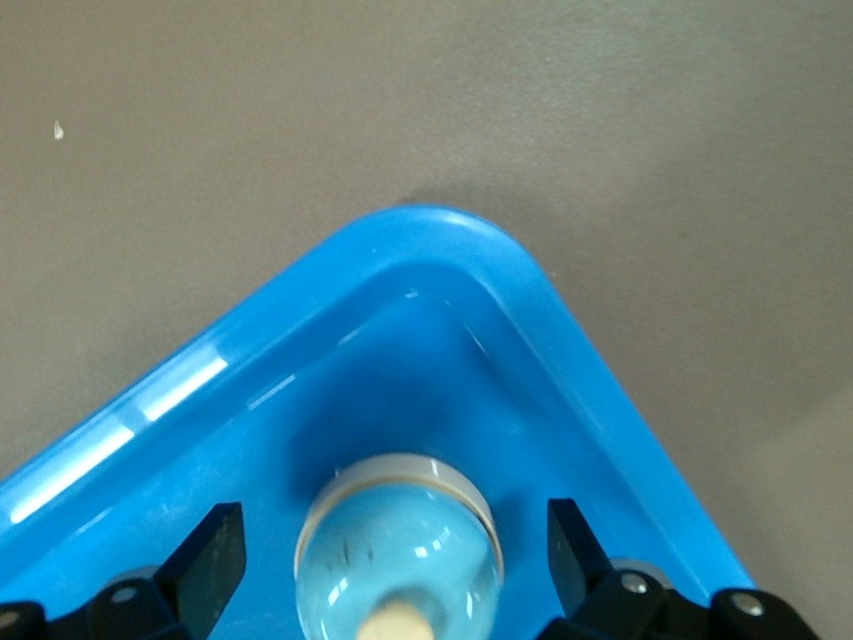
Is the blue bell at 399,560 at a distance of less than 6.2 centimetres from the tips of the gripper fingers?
Yes.
